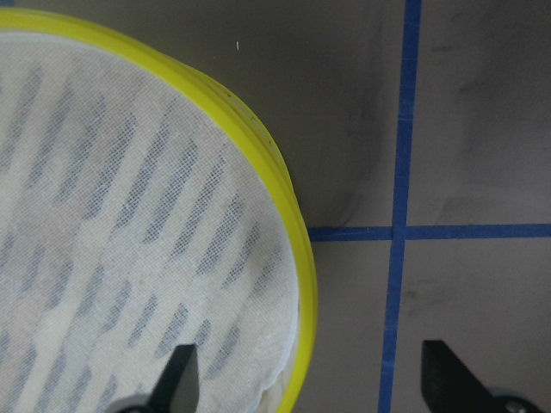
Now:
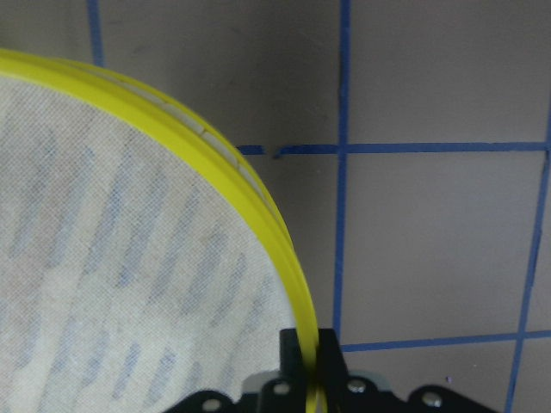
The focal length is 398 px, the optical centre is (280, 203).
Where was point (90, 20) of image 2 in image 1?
[406, 44]
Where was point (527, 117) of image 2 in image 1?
out of view
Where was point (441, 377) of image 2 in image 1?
out of view
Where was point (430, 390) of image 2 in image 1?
on the gripper
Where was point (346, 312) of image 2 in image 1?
out of view
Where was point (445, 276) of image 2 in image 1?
out of view
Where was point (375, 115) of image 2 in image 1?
out of view
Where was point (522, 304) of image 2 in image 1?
out of view
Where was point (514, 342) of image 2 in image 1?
out of view
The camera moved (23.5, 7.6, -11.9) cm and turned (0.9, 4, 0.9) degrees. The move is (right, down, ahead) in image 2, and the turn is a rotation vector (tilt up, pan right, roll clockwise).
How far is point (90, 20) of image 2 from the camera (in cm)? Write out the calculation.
Same point in image 1: (406, 44)
Lens distortion: small
Without the rotation = (406, 44) rotated by (-0.9, -4, -0.9) degrees = (373, 52)
Parallax in x = 373 - 90 = 283 px
Pixels from centre = 373 - 280 = 93 px
Depth = (focal length · move right - pixels from centre · move ahead) / parallax = (398 · 23.5 - 93 · (-11.9)) / 283 = (9353 - (-1106.7)) / 283 = 10459.7 / 283 = 37.0 cm
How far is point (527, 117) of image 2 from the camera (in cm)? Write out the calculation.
Same point in image 1: out of view, so can't triangulate
Depth ≈ 43.6 cm
